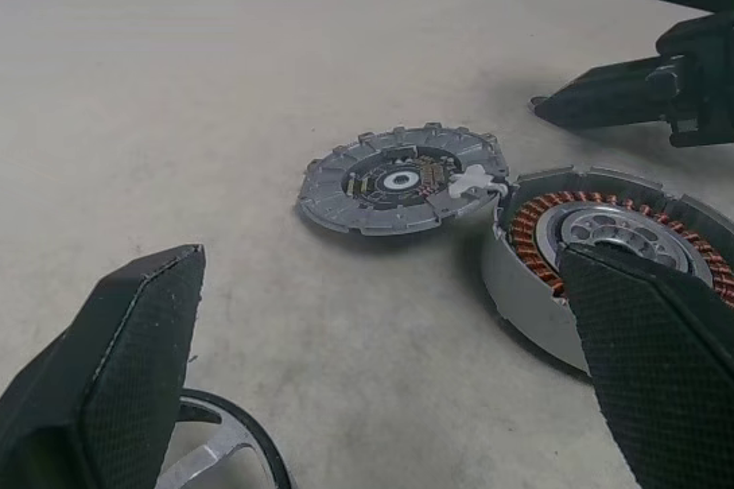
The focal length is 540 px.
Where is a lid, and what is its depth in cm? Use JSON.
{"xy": [383, 185], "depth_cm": 21.6}
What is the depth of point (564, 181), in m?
0.201
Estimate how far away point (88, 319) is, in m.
0.068
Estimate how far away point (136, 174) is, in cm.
23.4
